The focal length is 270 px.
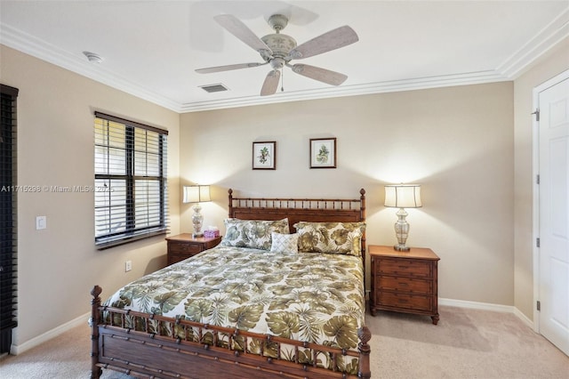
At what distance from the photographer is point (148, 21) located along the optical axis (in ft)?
7.09

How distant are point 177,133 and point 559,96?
15.4ft

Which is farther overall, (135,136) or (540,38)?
(135,136)

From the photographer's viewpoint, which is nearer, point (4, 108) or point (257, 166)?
point (4, 108)

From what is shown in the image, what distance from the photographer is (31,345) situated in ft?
8.07

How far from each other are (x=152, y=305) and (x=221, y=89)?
2.84 meters

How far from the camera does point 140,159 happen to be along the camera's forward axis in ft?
12.2

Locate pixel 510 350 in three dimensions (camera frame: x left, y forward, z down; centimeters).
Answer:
(-204, 241, 145)

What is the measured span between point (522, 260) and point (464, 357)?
1417 mm

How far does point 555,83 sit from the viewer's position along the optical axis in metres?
2.46

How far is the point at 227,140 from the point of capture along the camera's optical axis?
13.8 ft

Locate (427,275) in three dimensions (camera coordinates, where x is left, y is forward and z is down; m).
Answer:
(-1.56, 2.92, 0.94)

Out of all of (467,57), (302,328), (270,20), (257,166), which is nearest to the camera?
(302,328)

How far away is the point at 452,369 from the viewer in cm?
217

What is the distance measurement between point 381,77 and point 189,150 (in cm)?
306

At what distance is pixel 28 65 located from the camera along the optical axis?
2.46m

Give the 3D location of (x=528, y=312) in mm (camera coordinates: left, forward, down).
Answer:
(-2604, 2846, 1314)

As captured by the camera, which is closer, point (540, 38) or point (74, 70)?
point (540, 38)

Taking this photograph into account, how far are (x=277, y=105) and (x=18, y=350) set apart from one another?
3842mm

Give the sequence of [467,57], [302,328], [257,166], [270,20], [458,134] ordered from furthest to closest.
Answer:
[257,166] > [458,134] > [467,57] > [270,20] > [302,328]

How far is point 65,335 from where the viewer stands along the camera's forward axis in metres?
2.68

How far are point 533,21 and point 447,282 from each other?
2.76m

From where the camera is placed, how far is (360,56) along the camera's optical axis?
2.74 metres
